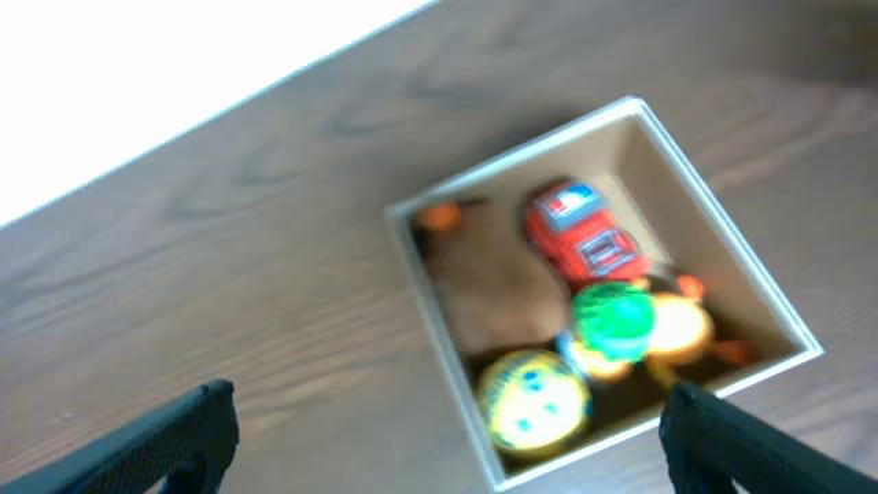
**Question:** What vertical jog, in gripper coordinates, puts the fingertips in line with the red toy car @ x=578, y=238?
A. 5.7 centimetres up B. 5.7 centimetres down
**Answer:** B. 5.7 centimetres down

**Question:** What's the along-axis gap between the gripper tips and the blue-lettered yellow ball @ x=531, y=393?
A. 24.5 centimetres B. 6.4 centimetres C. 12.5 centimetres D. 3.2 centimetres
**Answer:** C. 12.5 centimetres

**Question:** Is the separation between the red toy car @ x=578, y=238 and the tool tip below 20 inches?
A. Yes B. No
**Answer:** A. Yes

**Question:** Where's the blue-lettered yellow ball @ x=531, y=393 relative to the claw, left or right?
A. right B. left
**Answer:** A. right

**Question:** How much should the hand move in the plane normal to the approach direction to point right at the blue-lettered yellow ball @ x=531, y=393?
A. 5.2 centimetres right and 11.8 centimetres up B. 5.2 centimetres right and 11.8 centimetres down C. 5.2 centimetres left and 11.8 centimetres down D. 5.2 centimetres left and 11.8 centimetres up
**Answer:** B. 5.2 centimetres right and 11.8 centimetres down

